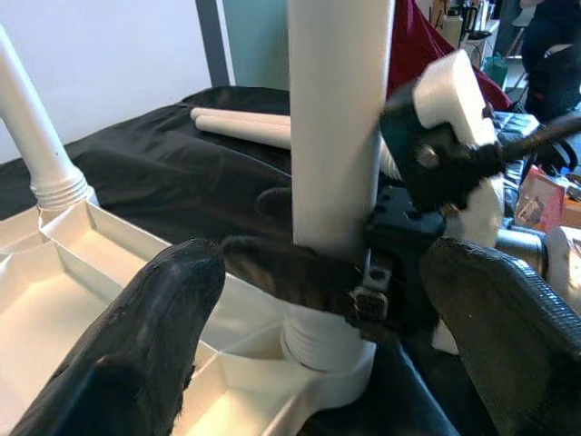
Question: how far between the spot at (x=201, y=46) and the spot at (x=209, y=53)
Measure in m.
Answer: Around 0.022 metres

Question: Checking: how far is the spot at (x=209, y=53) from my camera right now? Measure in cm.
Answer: Around 86.0 centimetres

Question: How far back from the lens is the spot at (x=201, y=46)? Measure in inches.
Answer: Around 33.5 inches

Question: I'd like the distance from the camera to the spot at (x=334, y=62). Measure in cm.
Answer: Around 11.9 centimetres

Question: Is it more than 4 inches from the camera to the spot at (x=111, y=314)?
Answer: No

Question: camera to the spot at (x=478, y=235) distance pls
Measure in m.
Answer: Around 0.142 metres

